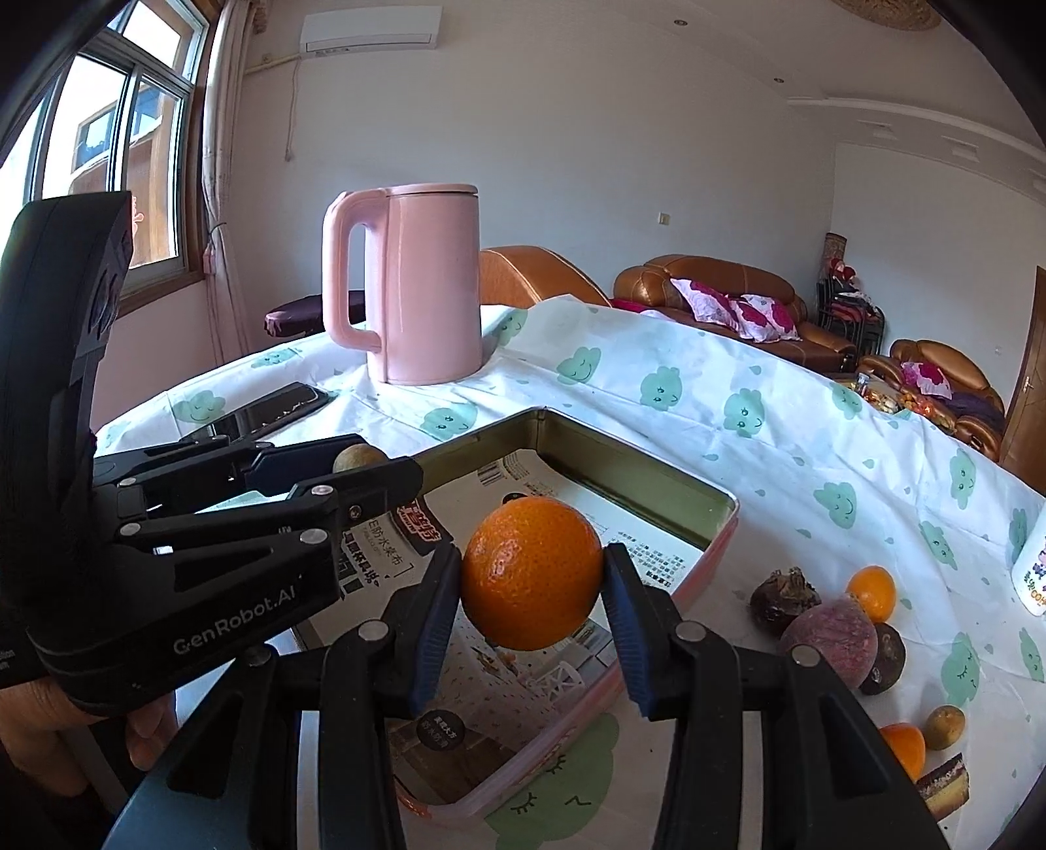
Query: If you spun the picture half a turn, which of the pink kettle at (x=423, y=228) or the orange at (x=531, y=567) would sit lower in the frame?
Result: The pink kettle.
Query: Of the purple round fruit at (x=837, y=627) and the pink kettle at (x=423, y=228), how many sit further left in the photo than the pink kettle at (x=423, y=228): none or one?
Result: None.
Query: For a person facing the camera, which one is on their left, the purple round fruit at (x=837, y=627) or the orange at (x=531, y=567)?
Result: The purple round fruit.
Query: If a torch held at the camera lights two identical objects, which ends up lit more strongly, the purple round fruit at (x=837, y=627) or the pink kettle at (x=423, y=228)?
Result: The purple round fruit.
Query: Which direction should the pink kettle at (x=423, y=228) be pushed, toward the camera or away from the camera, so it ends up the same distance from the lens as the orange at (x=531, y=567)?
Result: Toward the camera.
